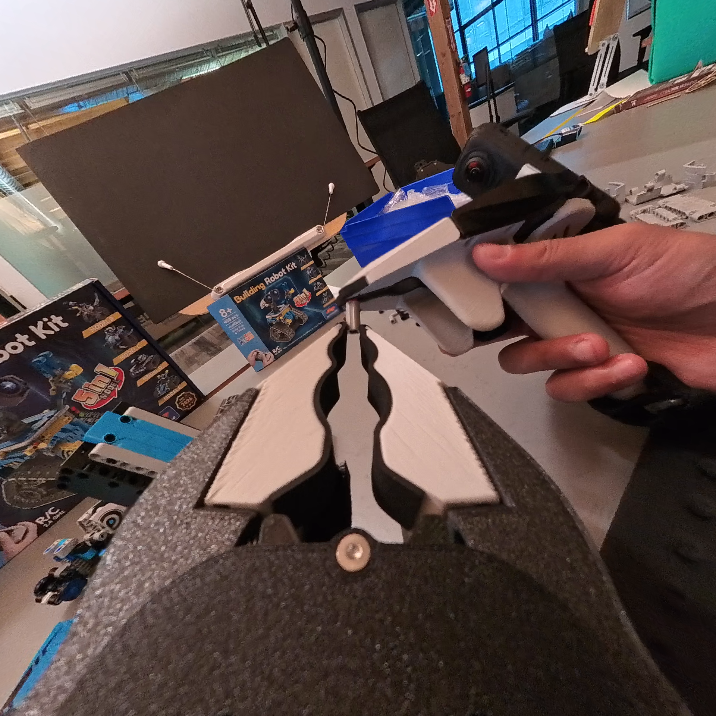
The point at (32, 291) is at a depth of 109.1 inches.
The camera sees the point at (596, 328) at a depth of 6.2 inches.
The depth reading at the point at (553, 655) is 1.6 inches.
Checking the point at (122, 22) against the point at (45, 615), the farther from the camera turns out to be the point at (122, 22).
